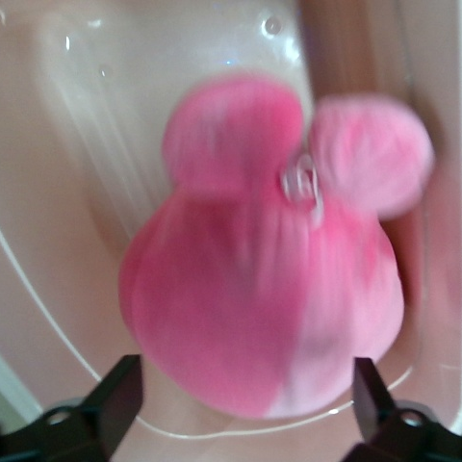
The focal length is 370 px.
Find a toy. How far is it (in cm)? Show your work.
Location: (264, 289)
Edge pixels: (238, 415), (298, 102)
Size in pixels = √((298 − 238)² + (415 − 102)²) = 319 px
Physical size ≈ 16.1 cm
Depth = focal length × physical size ÷ size in pixels = 370 × 16.1 ÷ 319 = 18.7 cm
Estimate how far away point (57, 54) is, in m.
0.235
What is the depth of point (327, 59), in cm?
25.4
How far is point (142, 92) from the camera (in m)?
0.252
